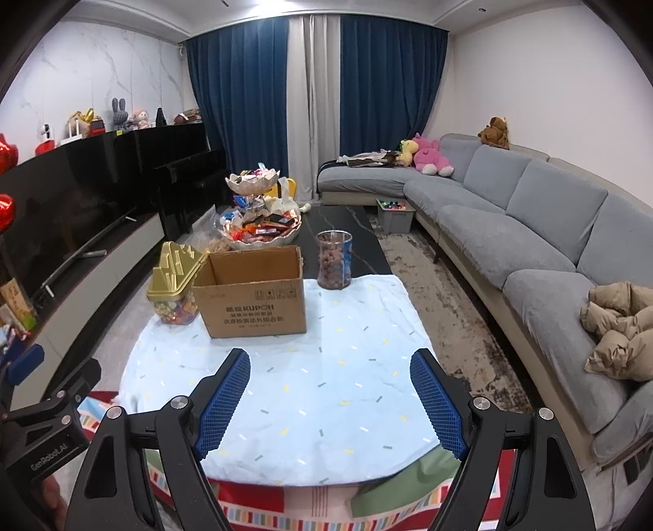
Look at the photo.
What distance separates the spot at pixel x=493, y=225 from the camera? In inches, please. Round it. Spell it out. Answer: Forty-two inches.
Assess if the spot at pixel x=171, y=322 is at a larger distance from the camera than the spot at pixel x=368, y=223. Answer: Nope.
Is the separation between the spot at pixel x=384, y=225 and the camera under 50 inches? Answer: Nope.
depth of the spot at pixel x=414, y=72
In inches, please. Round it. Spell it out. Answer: Seventy-nine inches.
